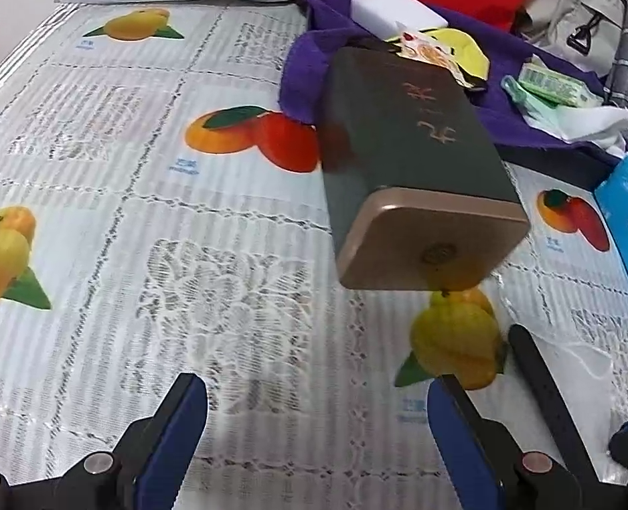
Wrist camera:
The distance from the camera to the spot at pixel 16,482 is 11.2 cm.
The spot at pixel 315,359 and the spot at pixel 238,229 sit about 7.5 cm from each other.
The depth at the spot at pixel 455,454 is 8.9 cm.
The camera is separated from the spot at pixel 505,103 by 33.9 cm.
The spot at pixel 519,258 appears at a camera distance of 23.7 cm.
Of the spot at pixel 626,13 and the spot at pixel 238,229, the more distant from the viewpoint is the spot at pixel 626,13.
Measured in 3D, the distance from the spot at pixel 455,454 to the spot at pixel 505,103 is 34.7 cm.
Going straight from the spot at pixel 519,258 to the spot at pixel 16,482 covers 29.0 cm.
